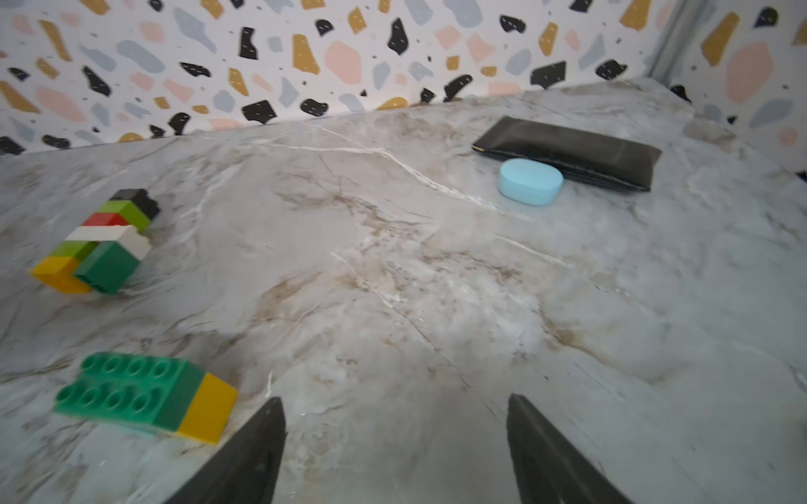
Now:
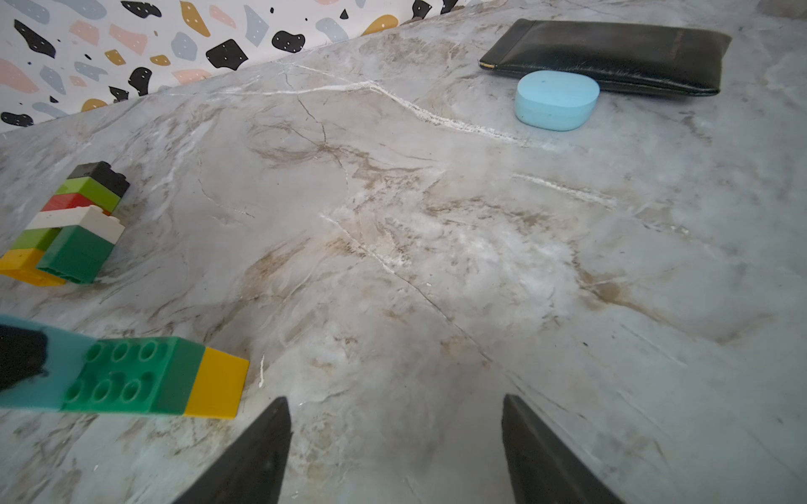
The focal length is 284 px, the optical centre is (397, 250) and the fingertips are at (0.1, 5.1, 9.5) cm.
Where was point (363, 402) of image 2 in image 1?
[358, 416]
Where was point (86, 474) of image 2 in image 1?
[92, 469]
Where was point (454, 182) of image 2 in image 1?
[447, 237]
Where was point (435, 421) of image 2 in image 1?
[420, 435]
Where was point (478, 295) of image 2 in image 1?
[461, 331]
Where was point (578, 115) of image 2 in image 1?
[547, 195]
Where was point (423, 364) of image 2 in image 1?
[413, 386]
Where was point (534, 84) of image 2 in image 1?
[513, 167]
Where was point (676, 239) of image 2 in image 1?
[619, 299]
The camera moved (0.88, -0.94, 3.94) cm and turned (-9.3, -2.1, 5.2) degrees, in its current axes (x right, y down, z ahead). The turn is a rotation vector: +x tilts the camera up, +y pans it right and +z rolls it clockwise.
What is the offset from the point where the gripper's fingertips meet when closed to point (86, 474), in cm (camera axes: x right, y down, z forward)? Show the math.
Match in image 1: (92, 469)
Lens distortion: small
With the camera's turn undone = (92, 469) rotated by (9.3, 2.1, -5.2) degrees = (159, 419)
Parallax in x = 159 - 86 = 73 px
Pixels from centre = 159 - 397 = -238 px
Depth = (focal length * move right - pixels from centre * move ahead) / parallax = (284 * 0.88 - (-238) * 3.94) / 73 = (249.92 - (-937.72)) / 73 = 1187.64 / 73 = 16.3 cm
Right of the camera ≈ -17.9 cm
Down from the camera ≈ 12.1 cm
Offset = (right, down, depth) - fingertips = (-17.9, 12.1, 16.3) - (0.1, 5.1, 9.5) = (-18.0, 7.0, 6.8) cm
Between the fingers? no
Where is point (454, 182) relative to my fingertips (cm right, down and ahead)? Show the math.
Match in image 1: (447, 237)
Lens distortion: small
With the camera's turn undone = (447, 237) rotated by (9.3, 2.1, -5.2) degrees = (455, 185)
Parallax in y = 185 - 182 = 3 px, too small to triangulate
Depth by eye ≈ 22.7 cm
Right of the camera ≈ 4.6 cm
Down from the camera ≈ -5.1 cm
Offset = (right, down, depth) - fingertips = (4.6, -5.1, 22.7) - (0.1, 5.1, 9.5) = (4.5, -10.2, 13.2) cm
Between the fingers? no
